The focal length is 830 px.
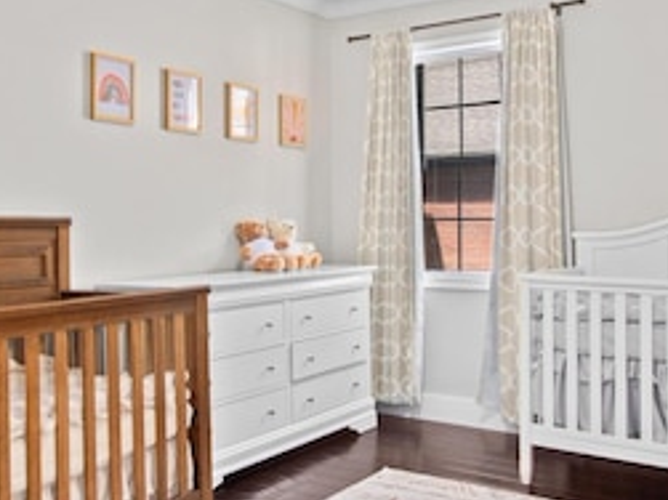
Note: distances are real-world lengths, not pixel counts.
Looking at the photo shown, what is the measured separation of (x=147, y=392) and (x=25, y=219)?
0.95 metres

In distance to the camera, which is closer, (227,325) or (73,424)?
(73,424)

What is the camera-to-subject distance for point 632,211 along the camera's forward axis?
3.97 m

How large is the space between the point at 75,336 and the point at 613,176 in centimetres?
269

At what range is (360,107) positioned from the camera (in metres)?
4.74

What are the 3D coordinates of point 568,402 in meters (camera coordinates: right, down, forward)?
(0.95, 0.62, 3.39)

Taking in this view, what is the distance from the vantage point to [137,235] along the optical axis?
3666 millimetres

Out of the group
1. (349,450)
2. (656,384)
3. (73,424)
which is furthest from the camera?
(349,450)

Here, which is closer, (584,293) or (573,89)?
(584,293)

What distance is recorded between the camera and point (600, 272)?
4.00 meters

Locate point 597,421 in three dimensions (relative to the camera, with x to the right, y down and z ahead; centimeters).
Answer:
(104, 68, 332)

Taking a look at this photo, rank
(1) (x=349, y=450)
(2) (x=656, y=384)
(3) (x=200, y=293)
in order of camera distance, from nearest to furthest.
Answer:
(3) (x=200, y=293), (2) (x=656, y=384), (1) (x=349, y=450)

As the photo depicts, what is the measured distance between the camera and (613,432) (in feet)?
10.8

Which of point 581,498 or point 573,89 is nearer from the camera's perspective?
point 581,498

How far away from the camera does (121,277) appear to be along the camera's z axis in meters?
3.59

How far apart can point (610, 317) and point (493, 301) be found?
0.98 metres

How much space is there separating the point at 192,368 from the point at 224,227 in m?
1.51

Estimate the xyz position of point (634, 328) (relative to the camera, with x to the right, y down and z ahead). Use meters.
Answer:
(1.18, 0.31, 3.31)

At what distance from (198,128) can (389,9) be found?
1.40 meters

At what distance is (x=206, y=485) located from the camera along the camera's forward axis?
2719 mm

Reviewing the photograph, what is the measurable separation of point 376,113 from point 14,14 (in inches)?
80.6

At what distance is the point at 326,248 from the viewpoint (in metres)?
4.85

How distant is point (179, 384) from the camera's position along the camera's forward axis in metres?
2.66
